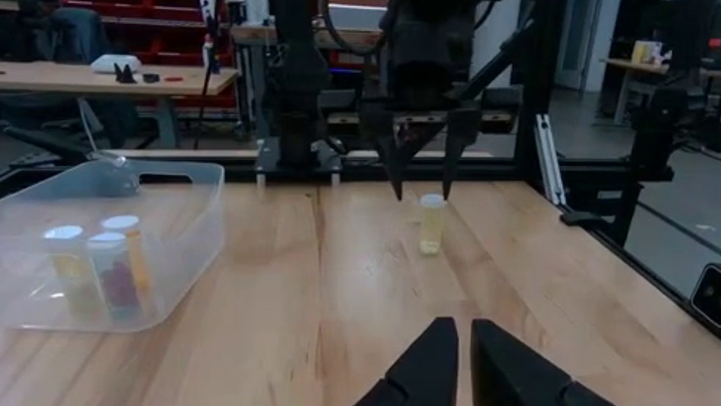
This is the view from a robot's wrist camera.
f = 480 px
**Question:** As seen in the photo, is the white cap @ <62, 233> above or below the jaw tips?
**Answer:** above

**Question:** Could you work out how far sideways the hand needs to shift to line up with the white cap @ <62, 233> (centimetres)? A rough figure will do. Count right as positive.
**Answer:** -29

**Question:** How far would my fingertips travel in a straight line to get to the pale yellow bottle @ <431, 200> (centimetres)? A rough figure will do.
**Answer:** 40

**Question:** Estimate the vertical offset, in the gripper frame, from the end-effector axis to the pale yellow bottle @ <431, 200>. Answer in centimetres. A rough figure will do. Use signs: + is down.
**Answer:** 5

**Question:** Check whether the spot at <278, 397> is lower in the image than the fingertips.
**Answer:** yes

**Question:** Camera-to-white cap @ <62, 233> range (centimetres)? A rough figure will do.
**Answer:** 36

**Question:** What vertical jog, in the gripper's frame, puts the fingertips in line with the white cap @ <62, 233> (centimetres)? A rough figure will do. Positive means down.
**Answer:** 5

